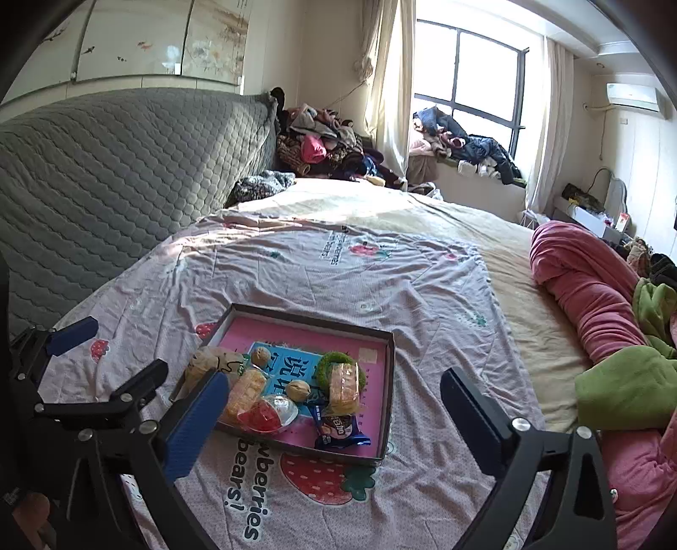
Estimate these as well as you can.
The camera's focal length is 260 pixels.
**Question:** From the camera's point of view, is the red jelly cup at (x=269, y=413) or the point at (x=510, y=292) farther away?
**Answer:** The point at (x=510, y=292)

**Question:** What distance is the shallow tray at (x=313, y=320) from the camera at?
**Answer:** 18.3 in

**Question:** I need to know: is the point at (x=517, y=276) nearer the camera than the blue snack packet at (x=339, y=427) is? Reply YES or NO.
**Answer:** NO

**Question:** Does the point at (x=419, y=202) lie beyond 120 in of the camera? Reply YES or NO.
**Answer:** NO

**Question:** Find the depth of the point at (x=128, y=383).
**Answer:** 4.5 in

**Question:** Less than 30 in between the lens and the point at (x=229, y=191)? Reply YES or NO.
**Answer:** NO

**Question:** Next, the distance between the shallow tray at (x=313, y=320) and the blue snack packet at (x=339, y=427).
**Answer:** 8.3 in

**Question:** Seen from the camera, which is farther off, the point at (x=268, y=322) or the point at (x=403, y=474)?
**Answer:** The point at (x=268, y=322)

